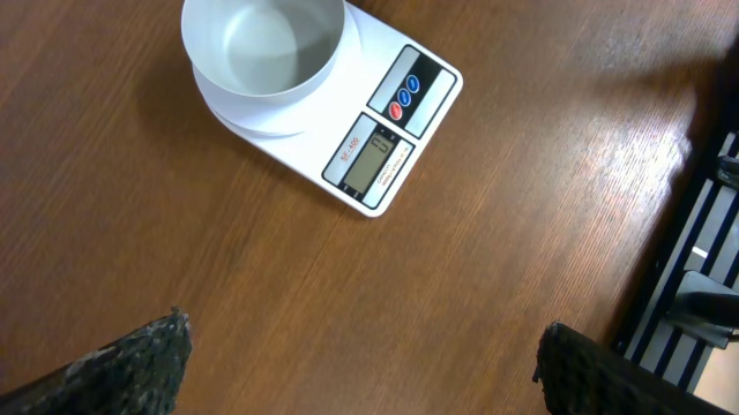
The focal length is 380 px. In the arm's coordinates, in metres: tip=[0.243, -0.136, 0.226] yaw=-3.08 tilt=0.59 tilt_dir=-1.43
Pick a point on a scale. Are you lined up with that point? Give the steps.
Scale: pixel (348, 136)
Going straight down, the gripper lands at: (382, 281)
Offset right in the picture ≈ -0.030 m
Offset up in the picture ≈ 0.123 m
Picture right, in the arm's axes = (cos(yaw), sin(yaw)) = (cos(-3.08), sin(-3.08)) = (-0.998, -0.062)
Picture up, in the arm's axes = (-sin(yaw), cos(yaw)) = (0.062, -0.998)
Move = offset right × picture right + offset up × picture up = -0.030 × (-0.998, -0.062) + 0.123 × (0.062, -0.998) = (0.038, -0.121) m
Target = tip + move = (0.243, -0.136) + (0.038, -0.121) = (0.281, -0.257) m
Length of the move = √(0.038² + (-0.121)²) = 0.127 m
Lined up (within 0.02 m)? 0.127 ≥ 0.02, so no
